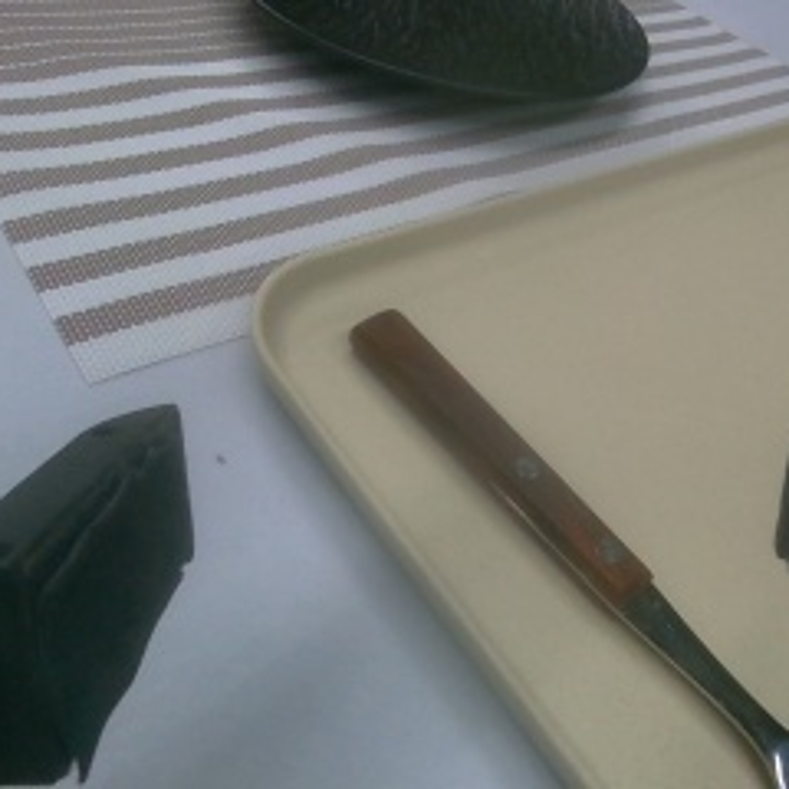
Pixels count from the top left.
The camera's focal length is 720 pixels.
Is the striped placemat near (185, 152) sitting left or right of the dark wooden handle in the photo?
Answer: Left.
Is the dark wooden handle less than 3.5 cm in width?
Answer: Yes.
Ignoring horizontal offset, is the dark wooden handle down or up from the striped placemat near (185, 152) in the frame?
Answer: Down.
